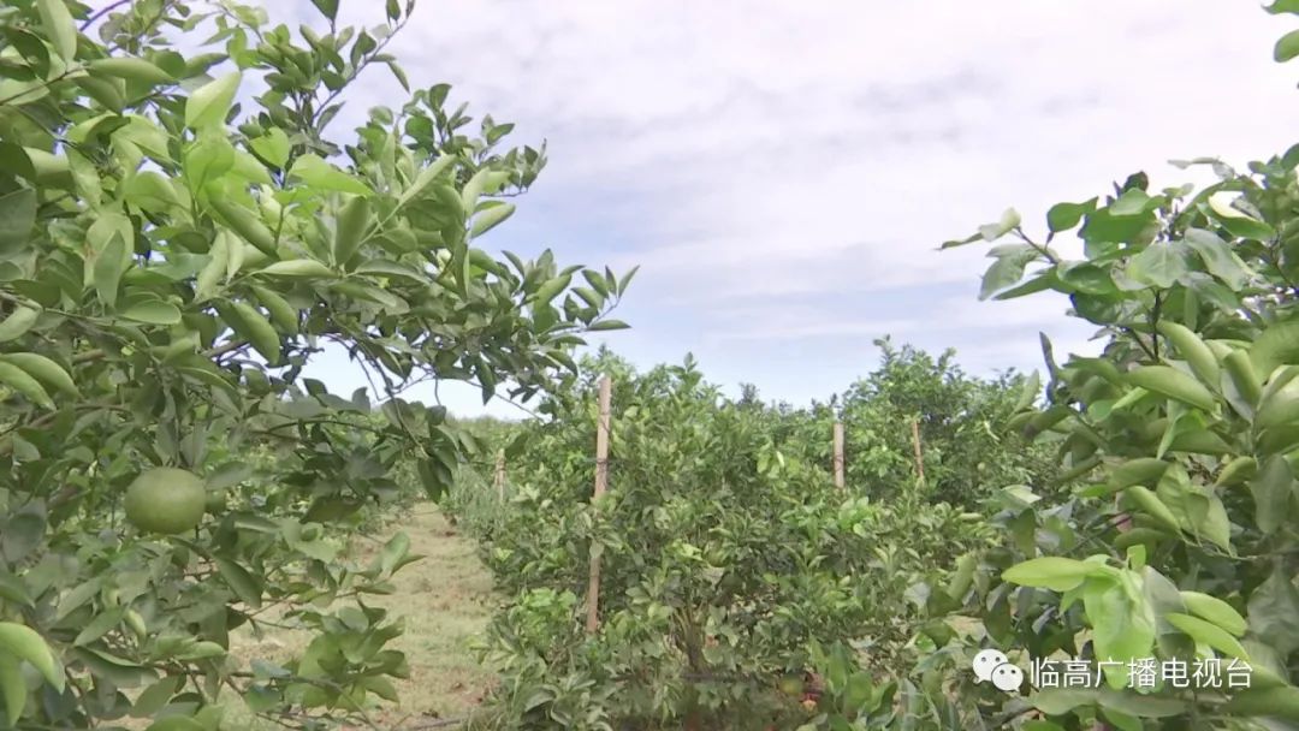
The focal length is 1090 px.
1. Width of the green citrus fruit at 165,500 please. I need it in meters.
0.073
2. please estimate depth for the green citrus fruit at 165,500
I need it in meters.
0.977
